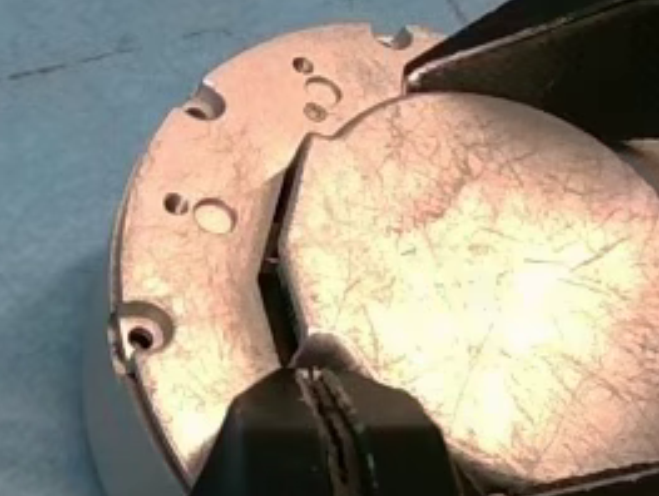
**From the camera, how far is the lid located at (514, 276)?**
11.9 centimeters

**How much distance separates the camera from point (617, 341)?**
11.8 centimeters

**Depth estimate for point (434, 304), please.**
11.3 centimeters

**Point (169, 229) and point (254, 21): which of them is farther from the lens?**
point (254, 21)

